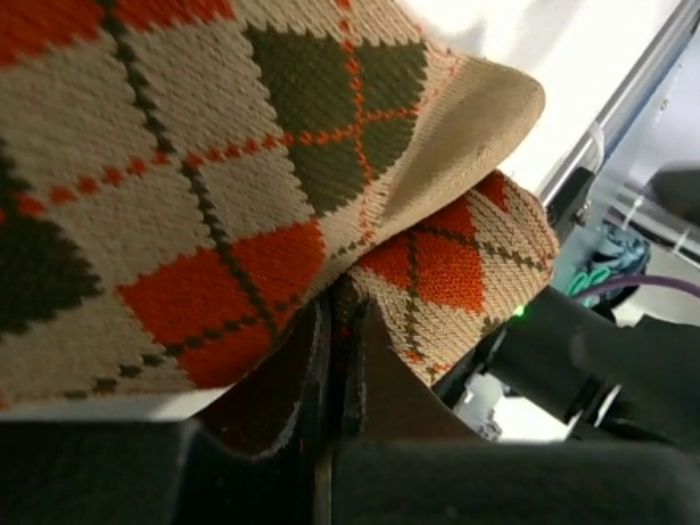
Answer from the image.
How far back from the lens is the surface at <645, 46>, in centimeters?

35.0 centimeters

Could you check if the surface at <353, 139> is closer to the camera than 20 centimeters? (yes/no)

yes

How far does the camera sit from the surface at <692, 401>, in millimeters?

158 millimeters

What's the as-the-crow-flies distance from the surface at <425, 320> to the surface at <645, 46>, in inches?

11.5 inches

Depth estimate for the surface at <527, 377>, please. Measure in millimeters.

340 millimeters

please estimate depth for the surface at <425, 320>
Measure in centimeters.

14.5 centimeters

